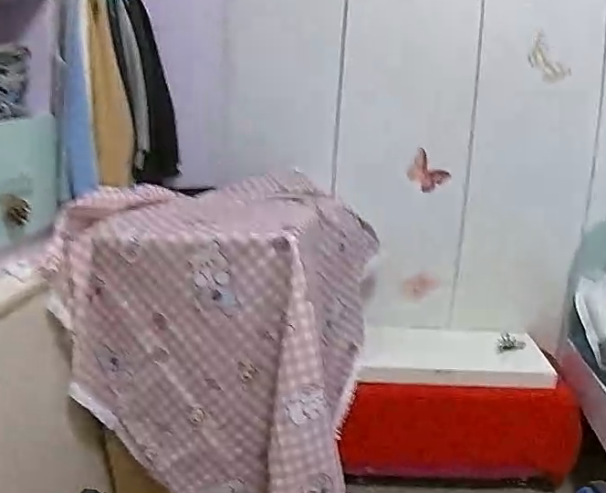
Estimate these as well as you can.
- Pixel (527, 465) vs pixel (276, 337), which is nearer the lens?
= pixel (276, 337)
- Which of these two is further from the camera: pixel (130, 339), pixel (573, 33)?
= pixel (573, 33)
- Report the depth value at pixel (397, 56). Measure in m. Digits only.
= 1.57
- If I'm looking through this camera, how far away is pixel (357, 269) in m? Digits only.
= 1.48
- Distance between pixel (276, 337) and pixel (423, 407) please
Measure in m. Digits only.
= 0.62
